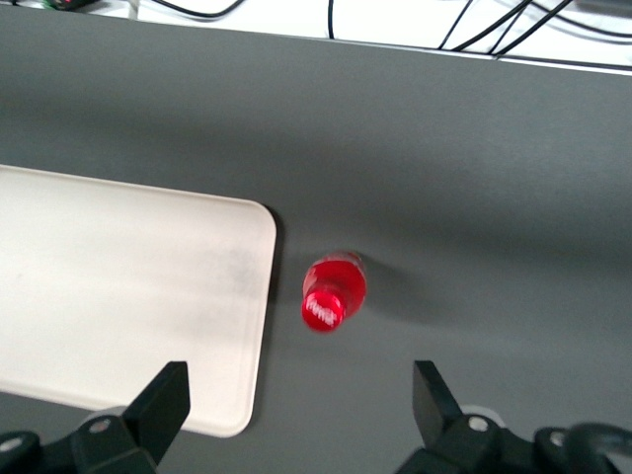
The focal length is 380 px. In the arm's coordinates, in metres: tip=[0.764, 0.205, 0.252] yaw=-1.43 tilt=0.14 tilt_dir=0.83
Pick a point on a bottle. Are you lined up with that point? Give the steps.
Bottle: pixel (334, 283)
Where the gripper would land: (316, 321)
Offset right in the image ≈ 0.010 m
Offset up in the image ≈ 0.020 m
Image right, in the arm's axes = (cos(yaw), sin(yaw)) = (cos(-1.43), sin(-1.43)) = (0.140, -0.990)
Image up, in the arm's axes = (-sin(yaw), cos(yaw)) = (0.990, 0.140)
Move = offset right · image right + offset up · image up = 0.010 · (0.140, -0.990) + 0.020 · (0.990, 0.140) = (0.021, -0.007) m
Target = tip + move = (0.764, 0.205) + (0.021, -0.007) = (0.785, 0.198) m
Length of the move = √(0.021² + (-0.007)²) = 0.022 m
Lined up (within 0.02 m)? 0.022 ≥ 0.02, so no
